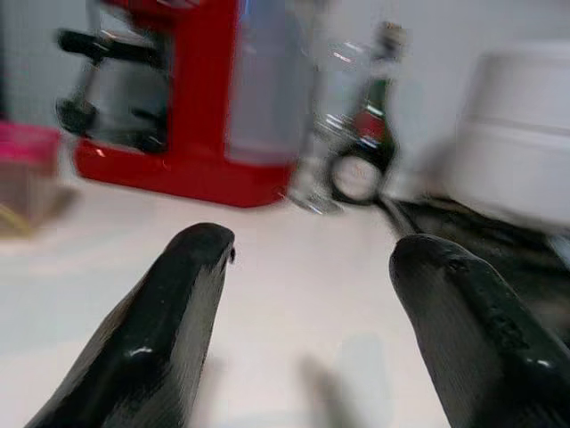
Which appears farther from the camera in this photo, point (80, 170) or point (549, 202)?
point (80, 170)

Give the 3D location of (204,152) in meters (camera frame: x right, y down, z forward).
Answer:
(-0.087, -0.064, 0.400)

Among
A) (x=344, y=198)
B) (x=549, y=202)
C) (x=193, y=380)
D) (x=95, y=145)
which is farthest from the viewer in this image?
(x=344, y=198)

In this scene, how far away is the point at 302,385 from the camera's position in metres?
0.176

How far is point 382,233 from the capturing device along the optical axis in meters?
0.431

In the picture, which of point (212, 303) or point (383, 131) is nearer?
point (212, 303)

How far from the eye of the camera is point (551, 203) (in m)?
0.354

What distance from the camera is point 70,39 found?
0.476 metres

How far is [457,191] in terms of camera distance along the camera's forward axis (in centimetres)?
43.0

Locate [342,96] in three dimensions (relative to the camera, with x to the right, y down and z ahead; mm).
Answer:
(90, -167, 533)

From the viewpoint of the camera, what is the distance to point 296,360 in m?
0.191

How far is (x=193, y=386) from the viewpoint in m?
0.075

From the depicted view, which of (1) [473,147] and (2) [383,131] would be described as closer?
(1) [473,147]

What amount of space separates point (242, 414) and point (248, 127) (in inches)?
11.63

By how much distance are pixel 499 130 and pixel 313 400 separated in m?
0.349

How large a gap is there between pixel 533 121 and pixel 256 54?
28.6 cm

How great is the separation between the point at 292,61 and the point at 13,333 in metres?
0.335

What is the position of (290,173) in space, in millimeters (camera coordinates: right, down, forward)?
(11, -46, 466)

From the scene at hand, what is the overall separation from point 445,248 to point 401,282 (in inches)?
0.78

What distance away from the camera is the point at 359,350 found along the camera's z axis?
0.207m

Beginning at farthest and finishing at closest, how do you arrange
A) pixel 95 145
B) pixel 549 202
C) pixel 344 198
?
pixel 344 198
pixel 95 145
pixel 549 202

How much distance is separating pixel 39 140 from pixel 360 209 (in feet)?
1.265

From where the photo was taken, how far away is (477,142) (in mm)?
402
